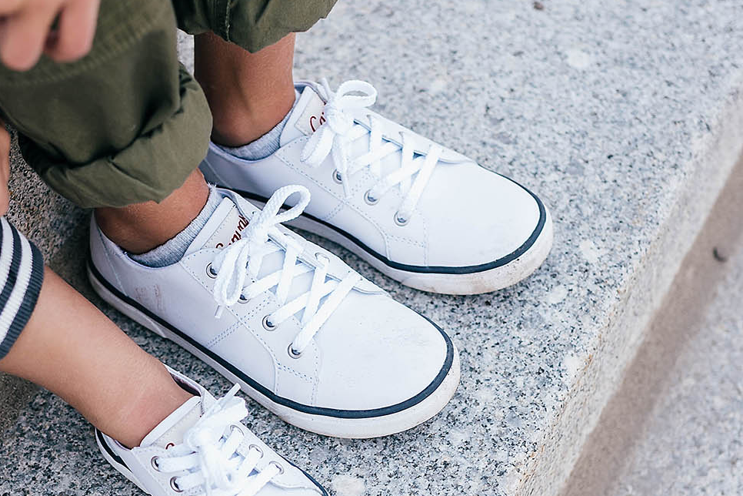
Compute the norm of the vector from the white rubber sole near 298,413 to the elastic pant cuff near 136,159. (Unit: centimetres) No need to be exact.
About 20 cm, straight-line.
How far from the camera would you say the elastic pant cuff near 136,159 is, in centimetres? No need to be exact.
77 cm from the camera.
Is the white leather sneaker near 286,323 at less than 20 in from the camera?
No
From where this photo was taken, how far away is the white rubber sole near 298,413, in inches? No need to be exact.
Estimated at 35 in.
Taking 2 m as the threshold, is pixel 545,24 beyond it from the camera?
No
